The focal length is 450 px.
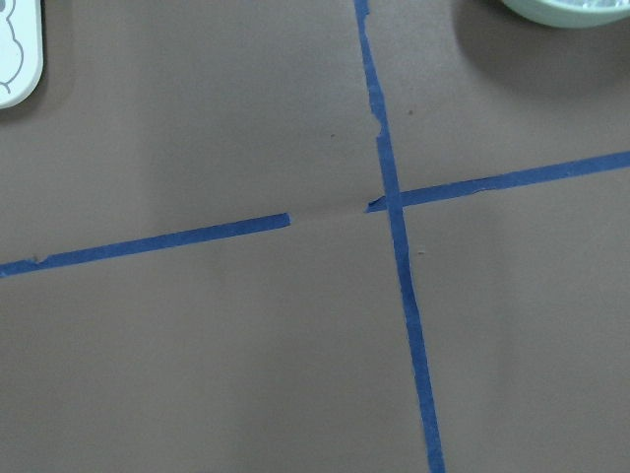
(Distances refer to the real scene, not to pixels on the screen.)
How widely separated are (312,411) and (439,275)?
4.89 inches

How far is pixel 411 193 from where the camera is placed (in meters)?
0.306

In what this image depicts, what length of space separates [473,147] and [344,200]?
0.093 meters

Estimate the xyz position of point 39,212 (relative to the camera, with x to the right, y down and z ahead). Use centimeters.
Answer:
(-20.8, -1.7, 34.2)

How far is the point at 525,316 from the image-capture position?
0.291 meters

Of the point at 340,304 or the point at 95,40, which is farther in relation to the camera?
the point at 95,40

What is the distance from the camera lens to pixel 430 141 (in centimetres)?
30.7

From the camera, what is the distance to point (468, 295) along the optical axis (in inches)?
11.69

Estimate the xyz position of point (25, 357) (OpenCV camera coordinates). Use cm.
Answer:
(-21.6, 9.0, 33.6)

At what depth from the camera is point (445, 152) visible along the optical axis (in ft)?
1.001

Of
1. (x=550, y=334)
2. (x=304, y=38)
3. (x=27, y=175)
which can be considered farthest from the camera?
(x=27, y=175)

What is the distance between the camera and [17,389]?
13.19 inches

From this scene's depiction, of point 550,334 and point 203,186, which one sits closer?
point 550,334

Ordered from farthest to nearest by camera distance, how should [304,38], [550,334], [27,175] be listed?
1. [27,175]
2. [304,38]
3. [550,334]

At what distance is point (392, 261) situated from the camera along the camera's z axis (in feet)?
1.000

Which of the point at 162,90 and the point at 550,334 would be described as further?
the point at 162,90

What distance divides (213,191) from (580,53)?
26.4 centimetres

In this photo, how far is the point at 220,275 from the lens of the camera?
320mm

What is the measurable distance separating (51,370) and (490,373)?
1.012 feet

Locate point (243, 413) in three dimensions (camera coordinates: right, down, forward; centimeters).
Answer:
(-5.0, 12.2, 31.2)

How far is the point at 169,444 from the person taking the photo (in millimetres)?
317

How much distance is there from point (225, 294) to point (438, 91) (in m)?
0.202

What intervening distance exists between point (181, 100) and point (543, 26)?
255 mm
